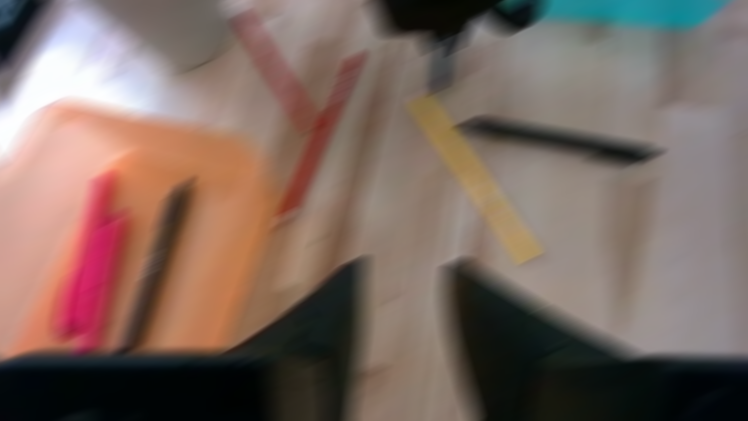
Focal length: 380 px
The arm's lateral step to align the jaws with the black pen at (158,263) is 18.5 cm to the left.
